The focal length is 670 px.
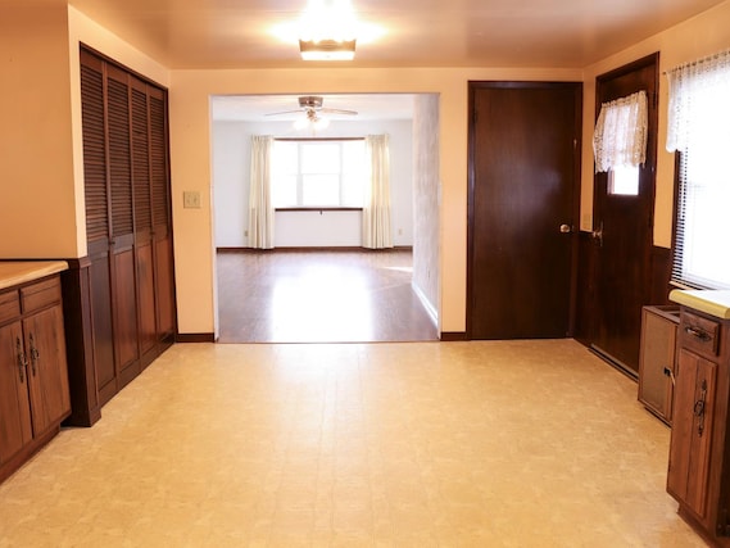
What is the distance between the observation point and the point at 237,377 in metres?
4.49

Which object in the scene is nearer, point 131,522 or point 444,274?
point 131,522

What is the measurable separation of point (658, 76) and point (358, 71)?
2.19m

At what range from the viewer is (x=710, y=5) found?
11.5 ft

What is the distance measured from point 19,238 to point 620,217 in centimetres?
378

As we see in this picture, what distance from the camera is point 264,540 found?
243 centimetres

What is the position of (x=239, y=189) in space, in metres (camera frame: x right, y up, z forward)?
(-2.26, 1.52, 12.05)

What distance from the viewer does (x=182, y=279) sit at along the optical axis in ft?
17.8

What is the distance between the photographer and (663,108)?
404cm

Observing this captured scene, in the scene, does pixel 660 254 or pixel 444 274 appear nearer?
pixel 660 254

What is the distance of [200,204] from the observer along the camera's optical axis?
537 cm

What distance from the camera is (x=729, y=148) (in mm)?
3382

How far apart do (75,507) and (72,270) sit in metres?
1.27

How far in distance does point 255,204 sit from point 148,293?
729 centimetres

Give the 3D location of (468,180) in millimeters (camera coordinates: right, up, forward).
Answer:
(833, 752, 5422)

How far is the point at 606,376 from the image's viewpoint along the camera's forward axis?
4492mm

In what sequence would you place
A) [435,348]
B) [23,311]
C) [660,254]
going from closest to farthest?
[23,311], [660,254], [435,348]

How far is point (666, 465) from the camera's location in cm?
309

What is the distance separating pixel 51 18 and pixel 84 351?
1688 mm

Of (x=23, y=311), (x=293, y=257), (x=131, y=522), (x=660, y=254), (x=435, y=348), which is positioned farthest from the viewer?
(x=293, y=257)

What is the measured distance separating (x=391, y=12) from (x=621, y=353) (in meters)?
2.76

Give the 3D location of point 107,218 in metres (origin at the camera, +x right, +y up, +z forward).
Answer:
(-1.53, 0.33, 3.94)

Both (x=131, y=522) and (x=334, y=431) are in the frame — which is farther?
(x=334, y=431)
